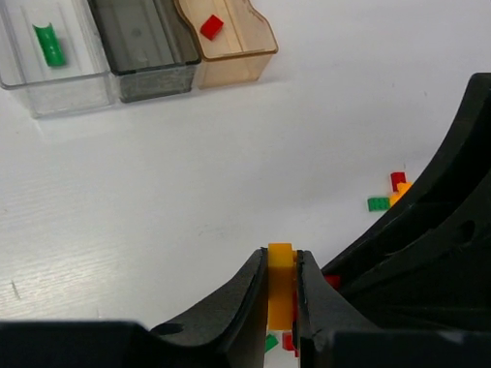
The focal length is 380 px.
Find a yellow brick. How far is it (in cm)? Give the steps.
Pixel: (280, 278)
Edges: (281, 243), (281, 330)
Apparent size = 330 - 243 = 87 px
Actual size: about 3.4 cm
Distance = focal length * actual size / apparent size = 380 * 3.4 / 87 = 14.9 cm
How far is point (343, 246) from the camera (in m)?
0.44
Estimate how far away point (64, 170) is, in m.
0.35
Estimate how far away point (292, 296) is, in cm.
14.3
